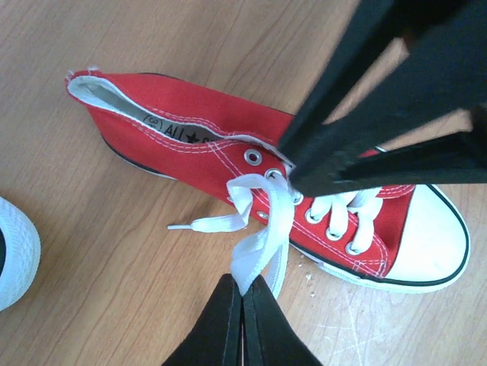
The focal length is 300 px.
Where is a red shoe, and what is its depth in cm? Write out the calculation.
Position in the image: (396, 238)
Endpoints: (92, 117), (438, 289)
Span in the image = √((438 − 92)² + (289 − 117)²) = 386 px
Real span ≈ 22.3 cm
Depth = focal length × real span / span in the image = 300 × 22.3 / 386 = 17.3 cm
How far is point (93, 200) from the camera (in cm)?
20.8
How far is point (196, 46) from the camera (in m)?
0.229
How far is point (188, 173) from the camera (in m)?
0.162
